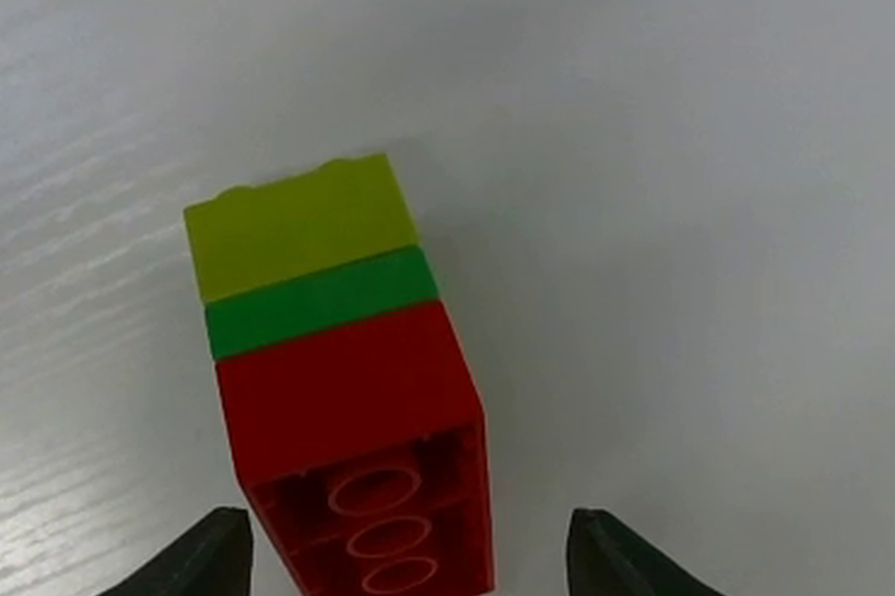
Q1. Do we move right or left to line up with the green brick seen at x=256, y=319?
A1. Left

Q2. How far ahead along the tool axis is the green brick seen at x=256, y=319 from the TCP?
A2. 1.0 cm

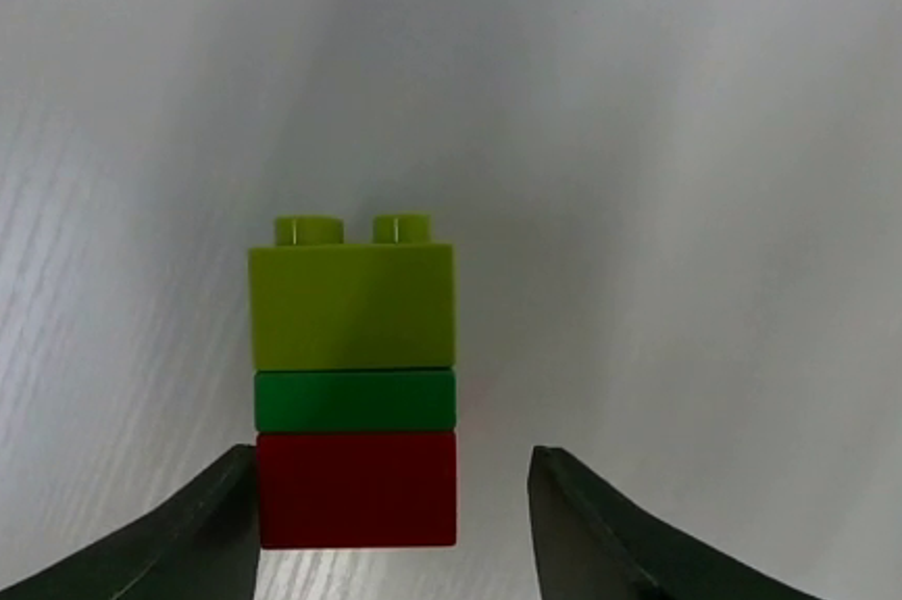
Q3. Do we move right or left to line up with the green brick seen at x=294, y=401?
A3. Left

